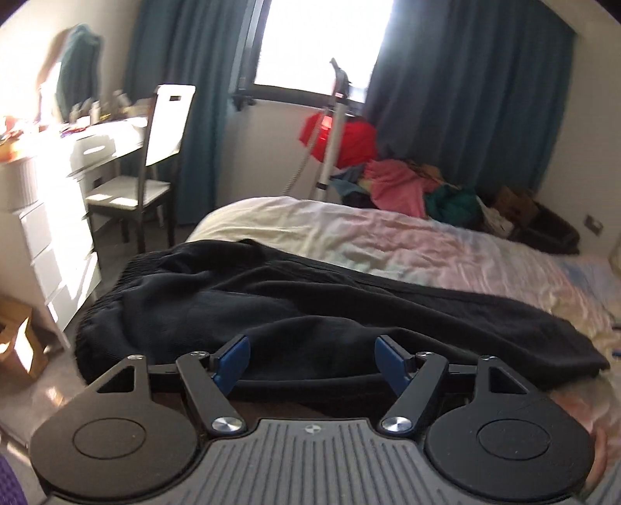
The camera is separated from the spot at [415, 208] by 57.1in.
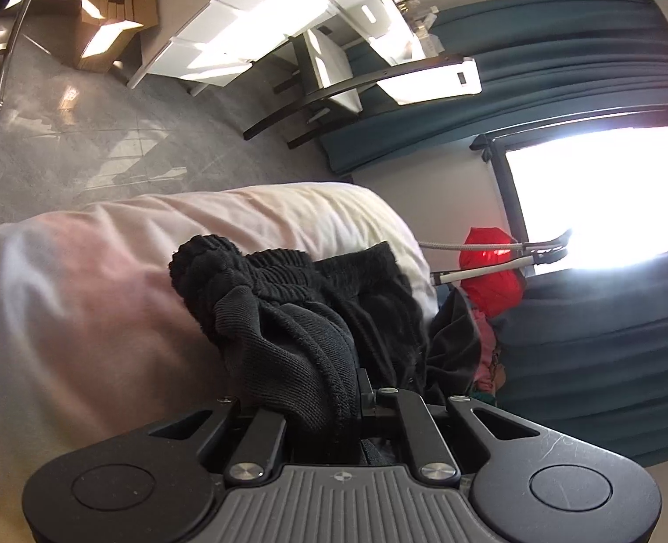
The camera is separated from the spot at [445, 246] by 51.9in.
